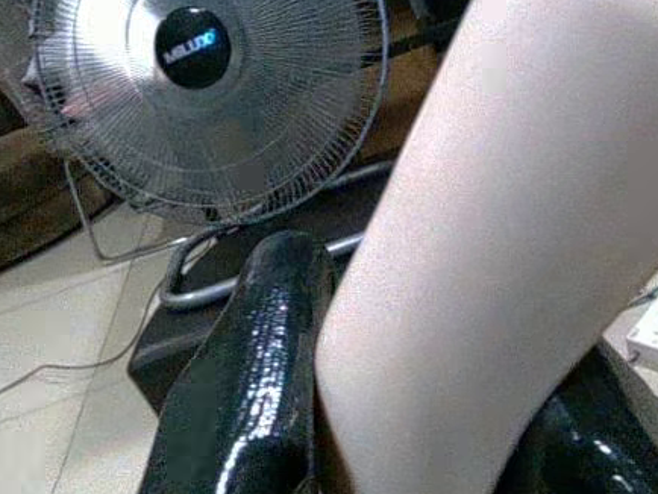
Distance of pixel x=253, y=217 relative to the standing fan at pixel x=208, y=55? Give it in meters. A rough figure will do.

0.22 m.

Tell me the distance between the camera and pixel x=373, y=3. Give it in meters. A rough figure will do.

0.71 m.

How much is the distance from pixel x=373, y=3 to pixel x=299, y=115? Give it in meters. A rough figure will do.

0.16 m.

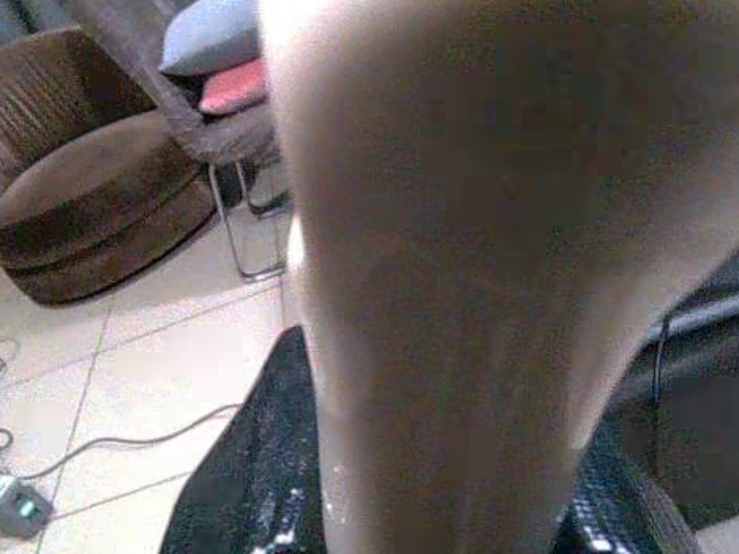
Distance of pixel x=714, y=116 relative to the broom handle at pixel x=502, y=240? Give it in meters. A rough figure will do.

0.02 m.

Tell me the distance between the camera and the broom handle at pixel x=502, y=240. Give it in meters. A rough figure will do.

0.06 m.

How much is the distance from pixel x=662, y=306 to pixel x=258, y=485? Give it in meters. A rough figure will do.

0.04 m.

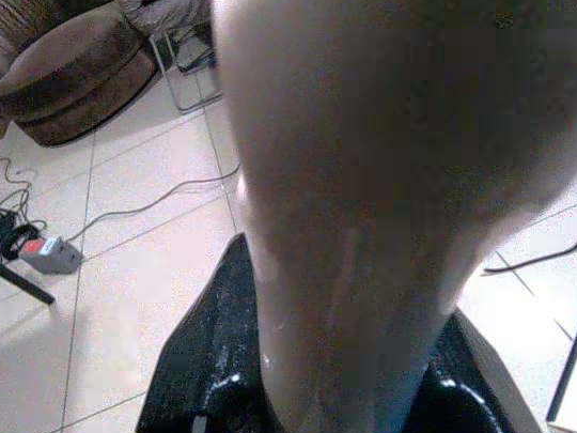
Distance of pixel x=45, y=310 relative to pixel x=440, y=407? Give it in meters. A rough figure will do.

1.45 m.

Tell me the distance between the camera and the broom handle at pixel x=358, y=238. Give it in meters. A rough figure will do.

0.06 m.

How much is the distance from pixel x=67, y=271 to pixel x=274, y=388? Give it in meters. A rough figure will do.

1.46 m.

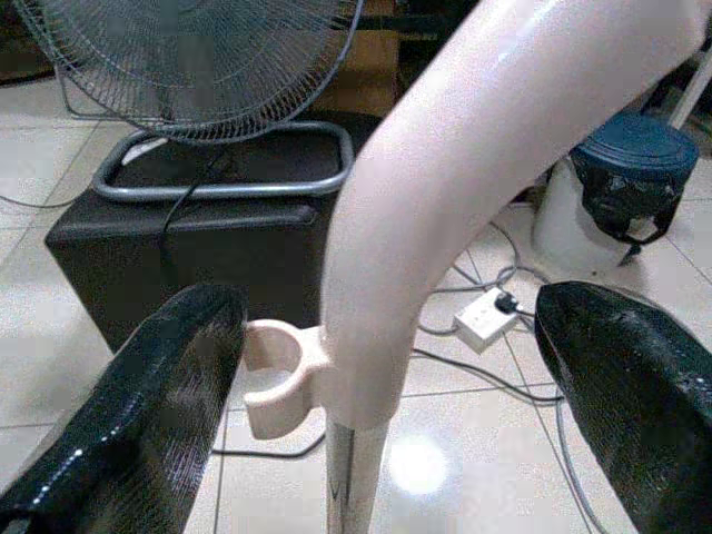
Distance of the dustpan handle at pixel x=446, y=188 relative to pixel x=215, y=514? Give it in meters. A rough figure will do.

0.73 m.

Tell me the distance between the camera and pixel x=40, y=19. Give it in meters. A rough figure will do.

0.56 m.

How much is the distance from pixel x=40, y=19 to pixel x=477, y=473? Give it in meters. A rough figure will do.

0.88 m.

